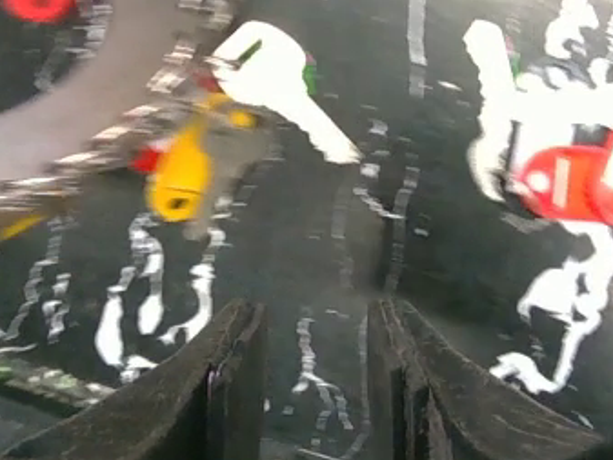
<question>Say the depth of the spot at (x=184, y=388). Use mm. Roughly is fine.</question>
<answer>95</answer>
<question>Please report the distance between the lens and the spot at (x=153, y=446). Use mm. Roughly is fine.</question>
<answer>73</answer>
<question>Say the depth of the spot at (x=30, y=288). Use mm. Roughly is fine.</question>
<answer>273</answer>
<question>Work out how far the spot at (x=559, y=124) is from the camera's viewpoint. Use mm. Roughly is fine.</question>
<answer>208</answer>
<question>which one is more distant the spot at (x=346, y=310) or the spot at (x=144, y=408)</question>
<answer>spot at (x=346, y=310)</answer>
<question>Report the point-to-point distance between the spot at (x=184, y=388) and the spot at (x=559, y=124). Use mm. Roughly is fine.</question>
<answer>153</answer>
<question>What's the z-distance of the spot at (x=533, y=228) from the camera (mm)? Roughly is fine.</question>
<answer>218</answer>
